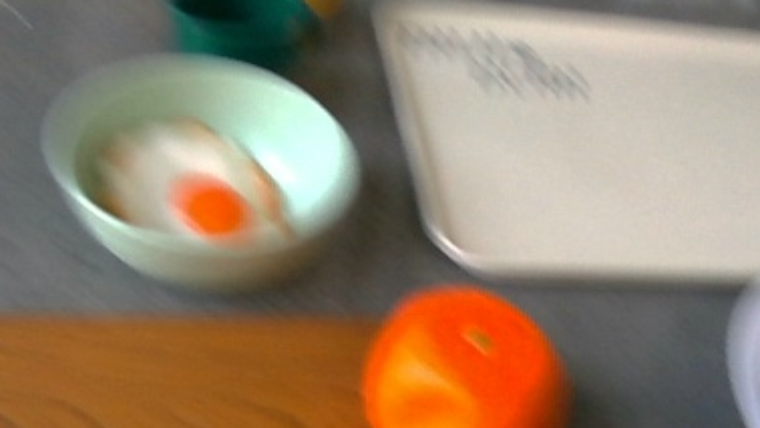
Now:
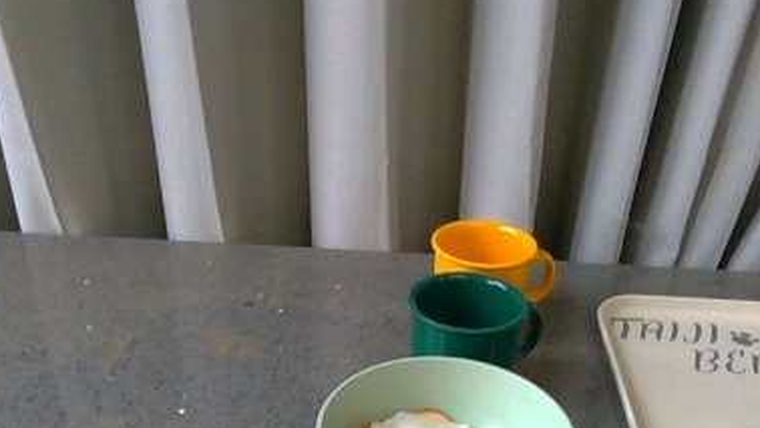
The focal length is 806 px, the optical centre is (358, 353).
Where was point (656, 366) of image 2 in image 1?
[435, 77]
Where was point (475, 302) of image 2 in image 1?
out of view
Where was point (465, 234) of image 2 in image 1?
out of view
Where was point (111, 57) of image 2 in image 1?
out of view
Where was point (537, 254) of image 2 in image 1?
out of view
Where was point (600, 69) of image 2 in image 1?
out of view
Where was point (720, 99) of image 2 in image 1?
out of view
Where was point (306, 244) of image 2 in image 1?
out of view
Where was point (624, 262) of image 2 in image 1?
out of view
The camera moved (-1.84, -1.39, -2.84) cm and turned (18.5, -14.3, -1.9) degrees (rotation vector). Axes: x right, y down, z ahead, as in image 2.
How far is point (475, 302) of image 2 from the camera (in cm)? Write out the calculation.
In image 1: out of view, so can't triangulate
Depth ≈ 52.3 cm
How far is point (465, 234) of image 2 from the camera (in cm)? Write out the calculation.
In image 1: out of view, so can't triangulate
Depth ≈ 61.8 cm
